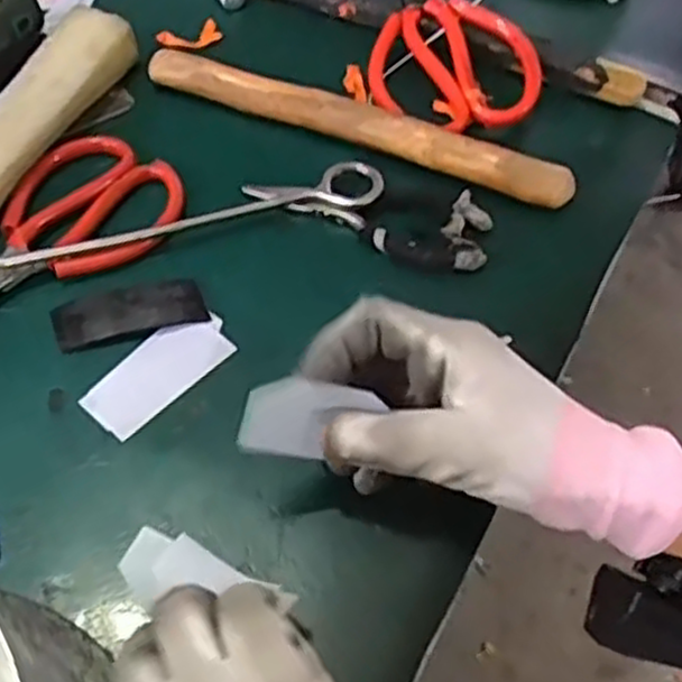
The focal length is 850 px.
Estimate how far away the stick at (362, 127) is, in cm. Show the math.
Endpoints: (148, 59), (573, 191)
Real size ≈ 24.7 cm
Apparent size = √((573 − 148)² + (191 − 59)²) = 445 px
Distance from the camera = focal length × real size ÷ apparent size = 850 × 24.7 ÷ 445 = 47.2 cm
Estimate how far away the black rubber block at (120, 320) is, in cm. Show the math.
Endpoints: (53, 329), (202, 295)
Real size ≈ 7.4 cm
Apparent size = √((202 − 53)² + (329 − 295)²) = 153 px
Distance from the camera = focal length × real size ÷ apparent size = 850 × 7.4 ÷ 153 = 41.1 cm
